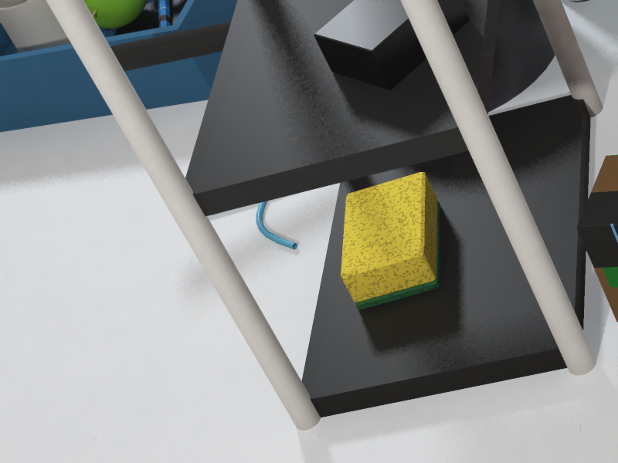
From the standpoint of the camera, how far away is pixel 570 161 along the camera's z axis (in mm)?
1304

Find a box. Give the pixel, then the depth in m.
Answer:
[378,40], 1.110 m

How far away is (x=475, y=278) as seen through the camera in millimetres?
1249

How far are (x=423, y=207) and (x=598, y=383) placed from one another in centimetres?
19.4

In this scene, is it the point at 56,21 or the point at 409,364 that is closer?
the point at 409,364

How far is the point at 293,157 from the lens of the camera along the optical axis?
111.0 centimetres

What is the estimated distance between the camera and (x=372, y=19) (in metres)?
1.131

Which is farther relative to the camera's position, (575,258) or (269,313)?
(269,313)

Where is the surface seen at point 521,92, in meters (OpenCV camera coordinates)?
(0.162, -0.106, 1.425)

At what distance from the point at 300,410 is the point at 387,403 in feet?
0.187

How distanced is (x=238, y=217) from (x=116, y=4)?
0.972 feet

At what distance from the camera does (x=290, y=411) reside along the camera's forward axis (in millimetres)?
1222

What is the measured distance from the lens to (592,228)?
113.6 cm

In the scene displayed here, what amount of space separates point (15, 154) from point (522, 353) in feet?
2.142

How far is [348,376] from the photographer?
1225 mm

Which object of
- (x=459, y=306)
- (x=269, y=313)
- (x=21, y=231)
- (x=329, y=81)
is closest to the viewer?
(x=329, y=81)

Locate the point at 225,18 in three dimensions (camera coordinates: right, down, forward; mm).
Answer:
(-72, -185, 1632)

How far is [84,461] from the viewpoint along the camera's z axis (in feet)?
4.263
